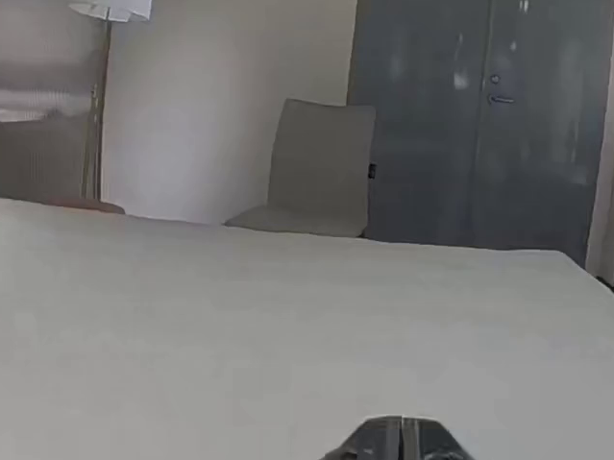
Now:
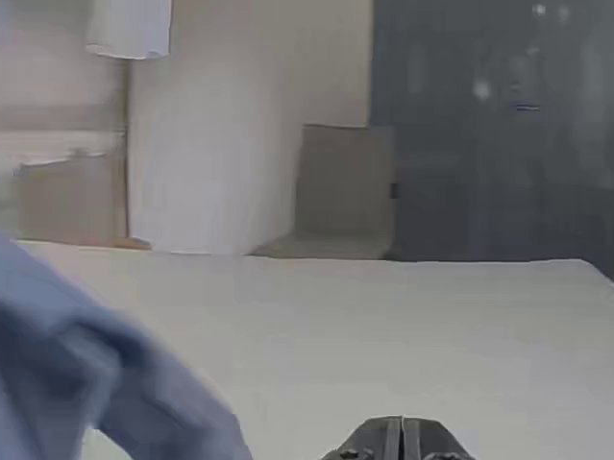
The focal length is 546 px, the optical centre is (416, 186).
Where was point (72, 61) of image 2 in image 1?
[53, 19]
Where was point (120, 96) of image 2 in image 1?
[98, 57]
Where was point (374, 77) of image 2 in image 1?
[355, 58]
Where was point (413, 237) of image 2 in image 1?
[385, 219]
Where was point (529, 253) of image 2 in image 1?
[497, 244]
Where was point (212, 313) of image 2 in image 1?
[196, 283]
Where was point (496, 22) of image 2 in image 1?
[481, 13]
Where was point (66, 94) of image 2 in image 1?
[44, 52]
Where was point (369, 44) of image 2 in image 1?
[353, 25]
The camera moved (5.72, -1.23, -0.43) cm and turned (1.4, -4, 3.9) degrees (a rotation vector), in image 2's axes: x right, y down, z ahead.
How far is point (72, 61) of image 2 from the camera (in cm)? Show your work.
Same point in image 1: (53, 19)
Lens distortion: too large to triangulate
Depth by eye: about 221.1 cm
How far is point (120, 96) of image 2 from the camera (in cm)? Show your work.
Same point in image 1: (98, 57)
Lens distortion: too large to triangulate
Depth by eye: about 268.8 cm
